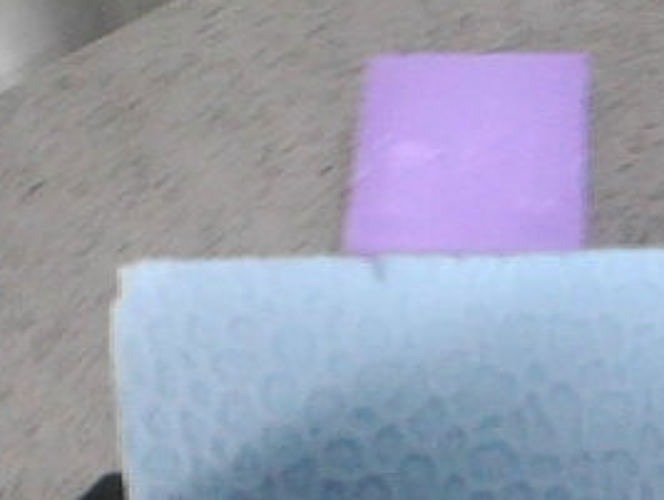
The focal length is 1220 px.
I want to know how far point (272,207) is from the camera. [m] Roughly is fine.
0.38 meters.

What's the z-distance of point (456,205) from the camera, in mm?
301 millimeters.

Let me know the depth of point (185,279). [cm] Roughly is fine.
10 centimeters.

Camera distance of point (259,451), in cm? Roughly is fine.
10 centimeters.

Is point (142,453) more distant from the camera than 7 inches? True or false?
False.

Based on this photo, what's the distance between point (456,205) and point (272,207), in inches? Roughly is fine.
4 inches.

